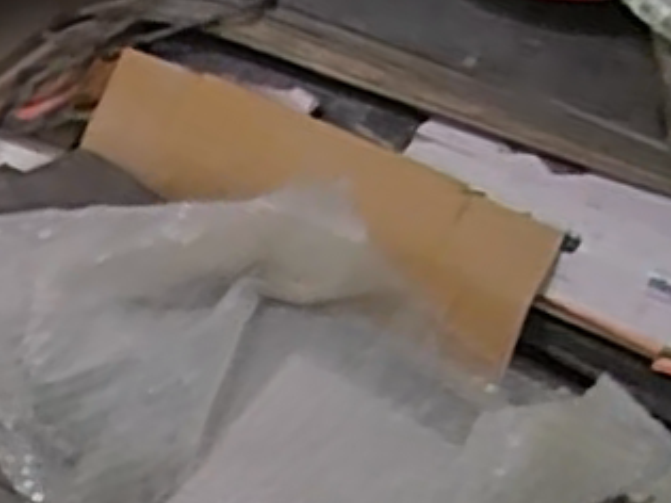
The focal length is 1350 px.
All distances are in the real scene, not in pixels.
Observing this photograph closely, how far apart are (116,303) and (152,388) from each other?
0.09 meters

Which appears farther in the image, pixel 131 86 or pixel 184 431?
pixel 131 86

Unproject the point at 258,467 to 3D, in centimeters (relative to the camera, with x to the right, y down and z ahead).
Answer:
(-4.6, 13.0, 81.1)

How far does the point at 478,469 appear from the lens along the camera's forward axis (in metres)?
0.72

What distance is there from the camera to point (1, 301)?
0.93 m

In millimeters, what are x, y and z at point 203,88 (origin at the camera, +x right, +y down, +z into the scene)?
(-105, -130, 1090)

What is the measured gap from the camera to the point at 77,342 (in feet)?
2.87

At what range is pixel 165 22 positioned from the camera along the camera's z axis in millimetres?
1139

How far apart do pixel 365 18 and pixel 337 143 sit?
0.379 ft

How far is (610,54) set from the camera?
1002 millimetres

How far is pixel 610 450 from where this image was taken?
0.77 meters

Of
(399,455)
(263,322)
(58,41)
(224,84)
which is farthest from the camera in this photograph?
(58,41)

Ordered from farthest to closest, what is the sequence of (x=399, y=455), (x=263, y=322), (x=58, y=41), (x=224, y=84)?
1. (x=58, y=41)
2. (x=224, y=84)
3. (x=263, y=322)
4. (x=399, y=455)

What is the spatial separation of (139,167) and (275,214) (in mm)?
281

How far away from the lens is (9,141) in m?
1.28

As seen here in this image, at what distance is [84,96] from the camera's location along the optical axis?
1140mm

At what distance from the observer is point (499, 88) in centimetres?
101.0

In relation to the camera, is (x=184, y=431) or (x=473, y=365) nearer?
(x=184, y=431)

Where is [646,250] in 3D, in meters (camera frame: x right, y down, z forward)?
(0.214, -0.001, 0.914)

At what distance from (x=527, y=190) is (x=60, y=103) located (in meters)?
0.43

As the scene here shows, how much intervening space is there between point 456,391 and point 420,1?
377 mm

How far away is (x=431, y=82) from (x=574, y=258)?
0.19m

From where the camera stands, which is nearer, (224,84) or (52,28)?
(224,84)
